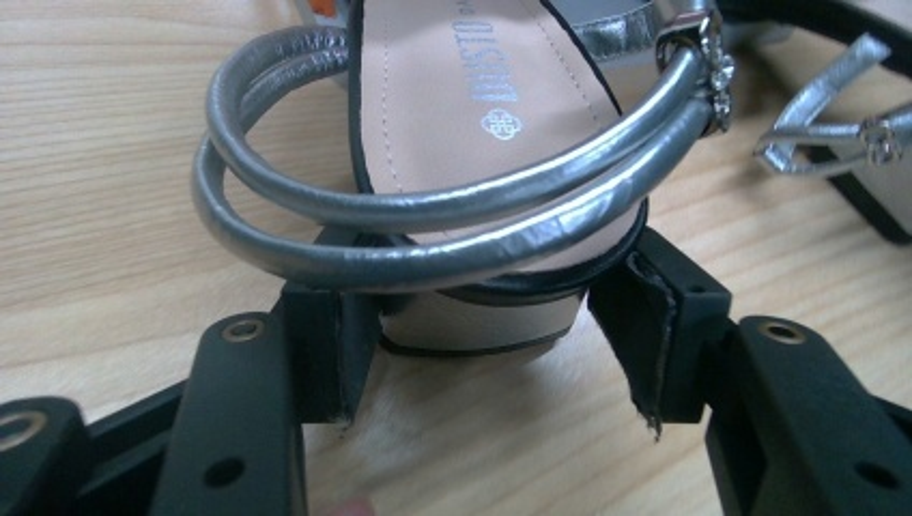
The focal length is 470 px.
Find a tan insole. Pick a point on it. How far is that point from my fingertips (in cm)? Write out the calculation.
Where the fingertips would meet: at (497, 266), depth ≈ 11.2 cm
Tan insole: at (485, 97), depth ≈ 9.5 cm
Forward = object depth − fingertip depth = 9.5 − 11.2 = -1.7 cm
Right of the fingertips ≈ -0.4 cm
Down from the fingertips ≈ -3.5 cm
Distance = √(forward² + right² + down²) = √((-1.7)² + (-0.4)² + (-3.5)²) = 3.9 cm
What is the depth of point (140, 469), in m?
0.060
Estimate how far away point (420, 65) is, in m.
0.099
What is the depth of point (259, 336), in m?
0.070
